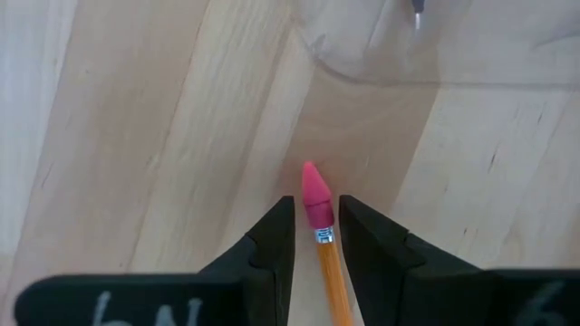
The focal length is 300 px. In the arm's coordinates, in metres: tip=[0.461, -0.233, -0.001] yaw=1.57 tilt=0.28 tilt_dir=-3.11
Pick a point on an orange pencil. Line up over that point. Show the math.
Orange pencil: pixel (331, 281)
Where the gripper would land: (317, 211)
Offset right in the picture ≈ 0.006 m
Offset up in the picture ≈ -0.029 m
Picture right, in the arm's axes = (cos(yaw), sin(yaw)) = (cos(1.57), sin(1.57)) = (0.001, 1.000)
Picture up, in the arm's axes = (-sin(yaw), cos(yaw)) = (-1.000, 0.001)
Move = offset right · picture right + offset up · picture up = 0.006 · (0.001, 1.000) + (-0.029) · (-1.000, 0.001) = (0.029, 0.006) m
New position = tip + move = (0.461, -0.233) + (0.029, 0.006) = (0.490, -0.227) m
Length of the move = √(0.029² + 0.006²) = 0.030 m
Lined up before moving (within 0.02 m)? 0.030 ≥ 0.02, so no
